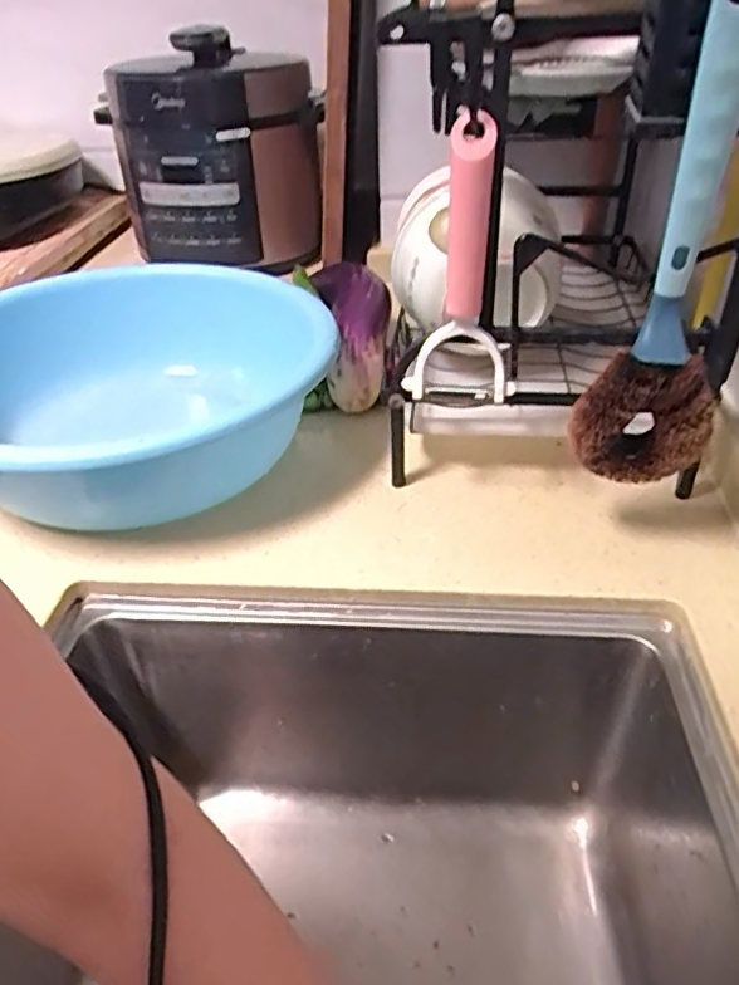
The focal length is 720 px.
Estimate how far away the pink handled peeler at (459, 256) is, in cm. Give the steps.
Opposite edges: (493, 119), (493, 402)
Actual size ≈ 18.7 cm
Size in pixels = 402 - 119 = 283 px
Depth = focal length · actual size / size in pixels = 720 · 18.7 / 283 = 47.6 cm
